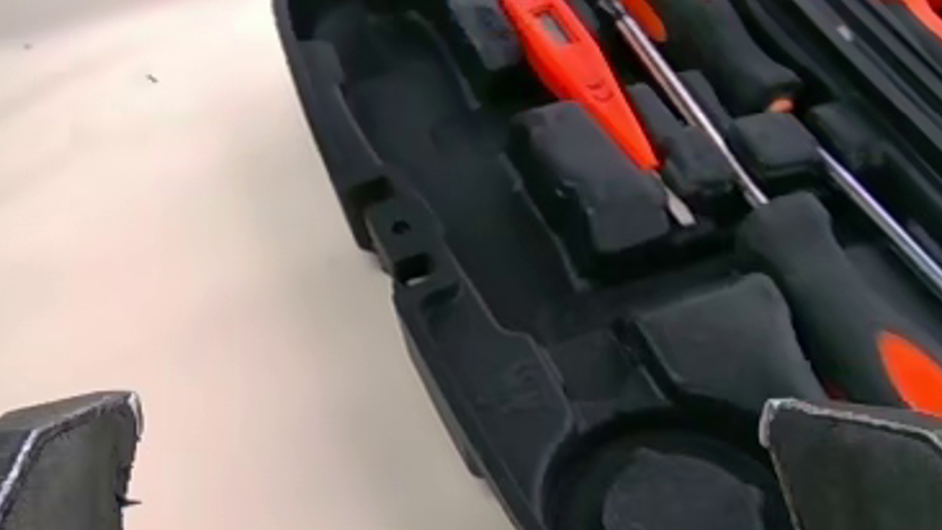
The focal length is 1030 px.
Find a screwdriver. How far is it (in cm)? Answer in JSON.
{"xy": [866, 348], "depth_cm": 21.8}
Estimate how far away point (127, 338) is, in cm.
26.4
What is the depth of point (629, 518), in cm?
20.6
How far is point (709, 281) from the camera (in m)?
0.249
